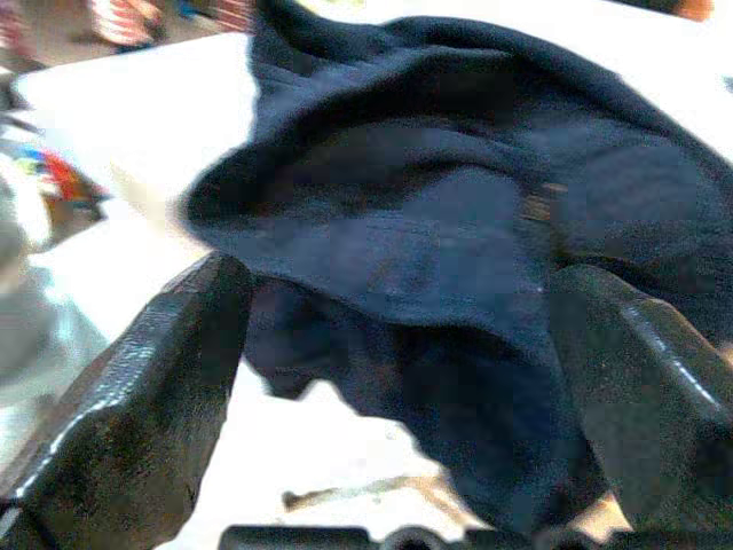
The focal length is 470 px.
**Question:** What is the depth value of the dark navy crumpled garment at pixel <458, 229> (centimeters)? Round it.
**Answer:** Estimated at 12 centimeters.

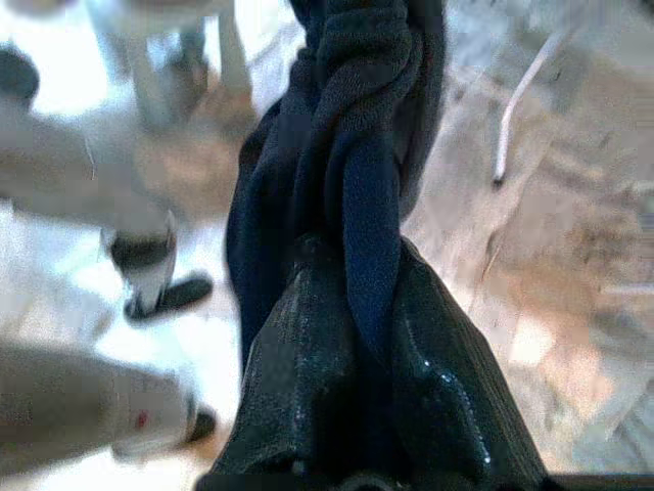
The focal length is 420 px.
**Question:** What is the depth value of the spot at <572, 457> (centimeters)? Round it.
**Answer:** Estimated at 85 centimeters.

